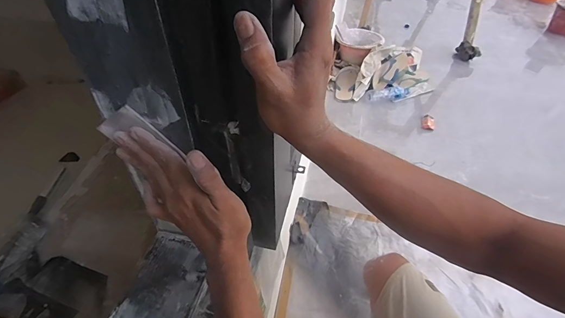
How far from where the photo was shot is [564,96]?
63.94 inches

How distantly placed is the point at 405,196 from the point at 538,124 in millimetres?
1557

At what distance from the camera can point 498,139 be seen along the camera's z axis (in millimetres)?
1322

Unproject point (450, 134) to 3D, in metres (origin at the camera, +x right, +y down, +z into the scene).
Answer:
(0.733, -0.108, 1.344)

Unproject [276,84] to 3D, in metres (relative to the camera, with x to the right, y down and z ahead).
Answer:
(-0.004, -0.056, 0.233)

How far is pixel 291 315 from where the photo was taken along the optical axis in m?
0.801

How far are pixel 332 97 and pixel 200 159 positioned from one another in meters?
1.289

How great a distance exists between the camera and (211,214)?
307mm

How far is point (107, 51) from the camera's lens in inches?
10.46

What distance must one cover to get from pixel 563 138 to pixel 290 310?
142.2 cm

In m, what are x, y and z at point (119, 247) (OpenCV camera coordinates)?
(-0.466, 0.253, 0.908)

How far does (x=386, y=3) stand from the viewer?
251.4 centimetres

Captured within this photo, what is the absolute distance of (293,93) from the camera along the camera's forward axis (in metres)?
0.241

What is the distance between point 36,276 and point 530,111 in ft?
6.786

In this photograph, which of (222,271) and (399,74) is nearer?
(222,271)

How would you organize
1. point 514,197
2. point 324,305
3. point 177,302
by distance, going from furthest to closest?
point 514,197
point 324,305
point 177,302

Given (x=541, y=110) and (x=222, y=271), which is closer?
(x=222, y=271)

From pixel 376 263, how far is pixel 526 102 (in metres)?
1.527

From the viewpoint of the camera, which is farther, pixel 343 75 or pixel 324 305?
pixel 343 75

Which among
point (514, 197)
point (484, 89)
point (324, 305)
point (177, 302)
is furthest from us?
point (484, 89)

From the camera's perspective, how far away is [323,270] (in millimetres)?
902

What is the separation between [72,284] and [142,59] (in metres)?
0.814

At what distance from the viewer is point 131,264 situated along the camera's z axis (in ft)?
2.867
